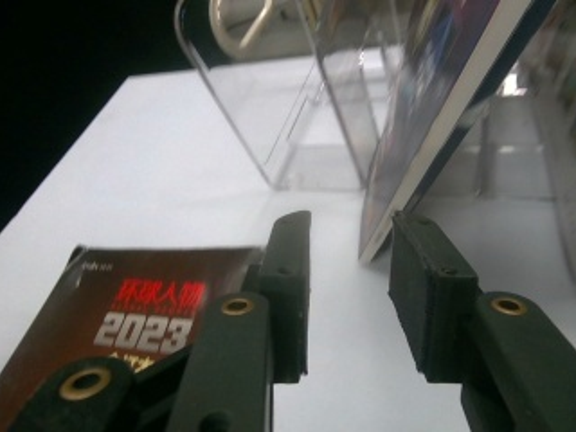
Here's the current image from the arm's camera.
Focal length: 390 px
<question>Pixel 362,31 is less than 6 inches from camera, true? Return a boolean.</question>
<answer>false</answer>
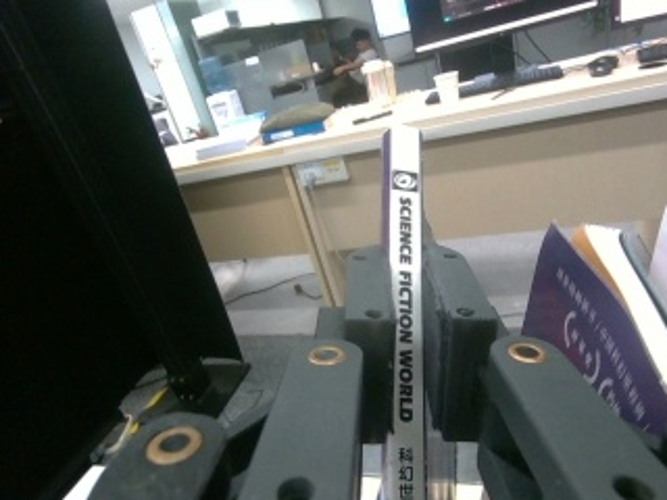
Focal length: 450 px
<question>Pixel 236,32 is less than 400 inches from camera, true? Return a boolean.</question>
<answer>true</answer>
